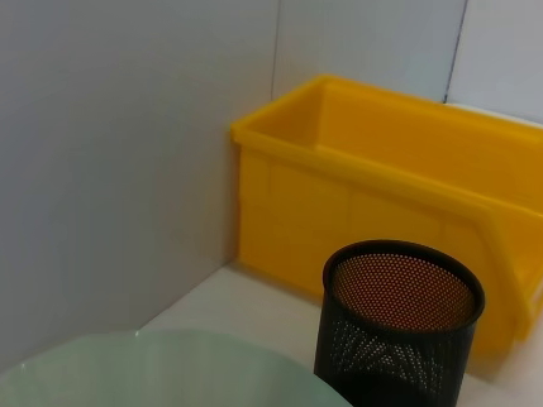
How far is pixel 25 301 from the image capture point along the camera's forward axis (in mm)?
407

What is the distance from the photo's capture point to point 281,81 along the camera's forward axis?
57.6 cm

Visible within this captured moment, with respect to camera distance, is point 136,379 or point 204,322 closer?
point 136,379

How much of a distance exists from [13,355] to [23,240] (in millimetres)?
69

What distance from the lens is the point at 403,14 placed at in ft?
2.42

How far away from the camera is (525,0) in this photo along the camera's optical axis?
845mm

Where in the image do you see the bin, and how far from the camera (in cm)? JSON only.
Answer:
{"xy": [408, 205], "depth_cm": 48.4}

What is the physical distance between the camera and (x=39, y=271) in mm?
408

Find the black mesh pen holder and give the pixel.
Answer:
(403, 344)

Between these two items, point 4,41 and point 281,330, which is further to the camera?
point 281,330

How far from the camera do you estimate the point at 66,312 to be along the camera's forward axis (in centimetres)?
44.1

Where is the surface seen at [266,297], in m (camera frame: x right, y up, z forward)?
(-0.004, -0.069, 0.564)

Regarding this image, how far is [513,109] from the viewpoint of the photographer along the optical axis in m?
0.90

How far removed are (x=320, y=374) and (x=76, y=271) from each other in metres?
0.15

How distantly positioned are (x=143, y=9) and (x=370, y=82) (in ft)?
1.14

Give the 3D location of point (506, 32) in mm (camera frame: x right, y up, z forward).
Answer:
(257, 188, 868)

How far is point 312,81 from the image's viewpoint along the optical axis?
616 mm

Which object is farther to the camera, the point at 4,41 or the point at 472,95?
the point at 472,95

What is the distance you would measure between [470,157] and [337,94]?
11.4 cm
